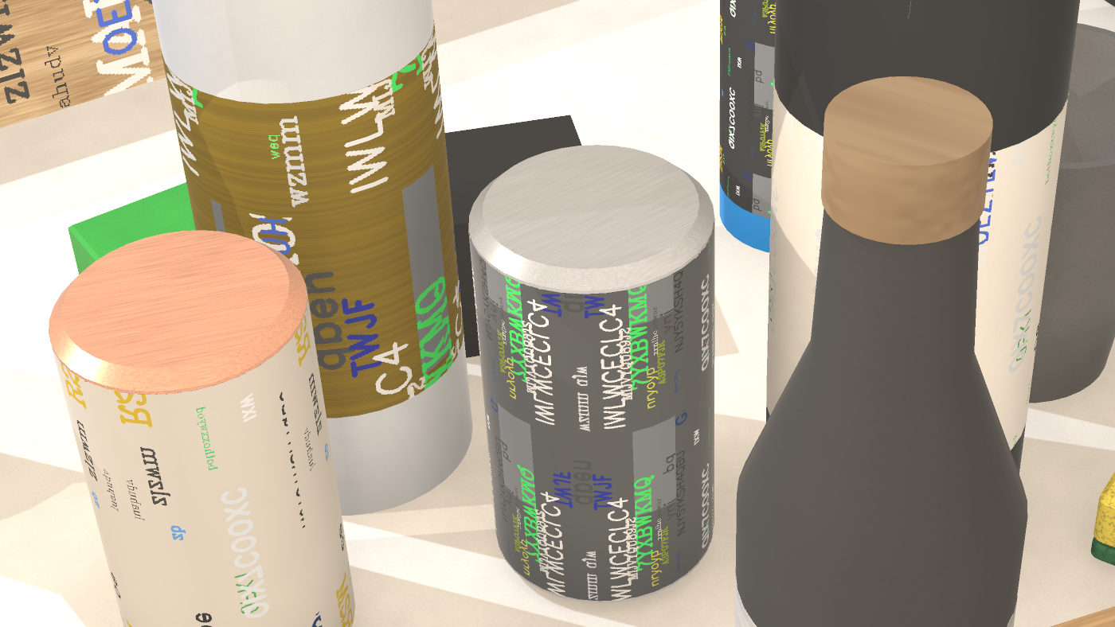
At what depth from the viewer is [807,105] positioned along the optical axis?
0.506m

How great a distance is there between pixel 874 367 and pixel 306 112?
8.25 inches

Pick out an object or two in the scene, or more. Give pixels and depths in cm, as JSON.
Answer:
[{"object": "can", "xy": [205, 434], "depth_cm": 49.9}]

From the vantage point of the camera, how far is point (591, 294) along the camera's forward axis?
1.684 ft

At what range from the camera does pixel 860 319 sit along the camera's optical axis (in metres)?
0.374

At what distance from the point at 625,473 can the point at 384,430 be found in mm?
89

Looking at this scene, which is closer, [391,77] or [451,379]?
[391,77]

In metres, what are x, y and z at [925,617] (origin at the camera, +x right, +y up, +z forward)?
(0.073, -0.060, 0.398)

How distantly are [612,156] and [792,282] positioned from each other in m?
0.061

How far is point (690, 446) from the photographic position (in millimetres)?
561

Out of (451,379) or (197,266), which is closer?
(197,266)

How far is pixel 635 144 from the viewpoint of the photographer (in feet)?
2.562

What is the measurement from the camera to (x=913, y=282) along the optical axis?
1.200ft

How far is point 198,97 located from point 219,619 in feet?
0.460

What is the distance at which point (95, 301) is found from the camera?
0.512 metres

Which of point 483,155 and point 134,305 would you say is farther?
point 483,155

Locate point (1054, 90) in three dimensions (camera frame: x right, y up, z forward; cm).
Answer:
(12.4, 5.6, 50.0)

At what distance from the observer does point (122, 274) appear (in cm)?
52.1
